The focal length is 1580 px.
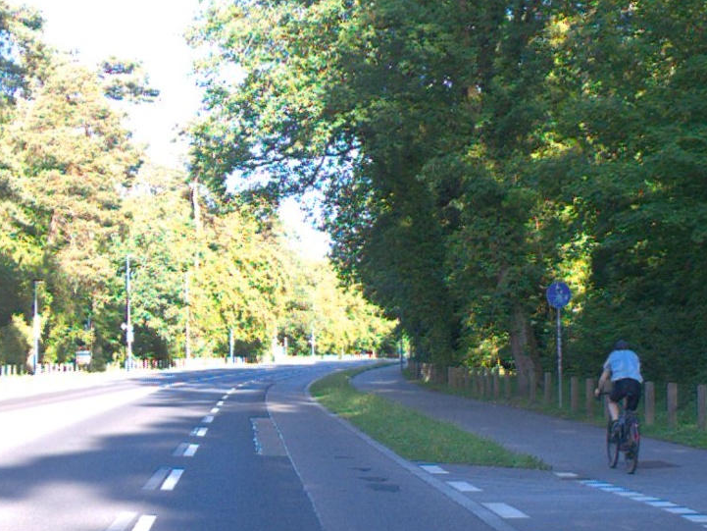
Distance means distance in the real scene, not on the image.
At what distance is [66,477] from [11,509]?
4.15 m

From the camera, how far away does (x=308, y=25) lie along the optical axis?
43714 millimetres

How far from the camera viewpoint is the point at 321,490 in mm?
17860

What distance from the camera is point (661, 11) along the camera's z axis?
1206 inches

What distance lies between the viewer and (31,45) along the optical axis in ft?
221

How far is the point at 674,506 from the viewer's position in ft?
51.5

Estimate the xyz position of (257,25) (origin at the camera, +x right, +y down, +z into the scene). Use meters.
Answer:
(-2.70, -6.37, 44.47)

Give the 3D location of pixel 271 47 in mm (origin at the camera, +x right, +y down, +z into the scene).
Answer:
(-2504, -6257, 48280)

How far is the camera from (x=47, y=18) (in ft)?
224

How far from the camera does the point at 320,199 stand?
64.1 meters

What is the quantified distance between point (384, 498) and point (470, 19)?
27.9m

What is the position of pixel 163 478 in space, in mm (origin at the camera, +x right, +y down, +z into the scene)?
(-2350, 2505, 19444)

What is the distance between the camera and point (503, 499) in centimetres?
1678

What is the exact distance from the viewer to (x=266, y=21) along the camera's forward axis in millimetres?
45868
